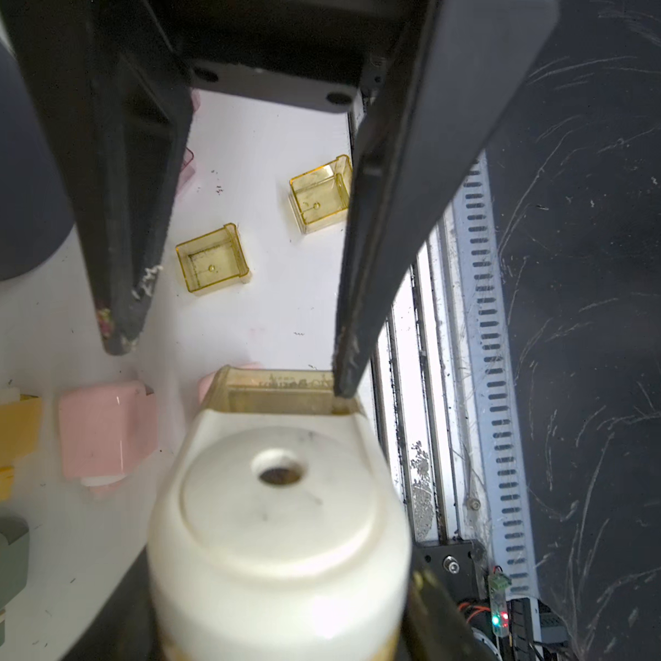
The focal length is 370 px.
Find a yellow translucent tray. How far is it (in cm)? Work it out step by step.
Location: (211, 258)
Edges: (182, 269), (242, 251)
Size in the image = √((242 - 182)² + (269 - 251)²) = 63 px
Actual size ≈ 6.1 cm
Depth = focal length × actual size / size in the image = 370 × 6.1 / 63 = 35.8 cm
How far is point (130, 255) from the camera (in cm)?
9.3
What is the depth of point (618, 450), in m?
0.351
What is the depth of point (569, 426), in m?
0.352
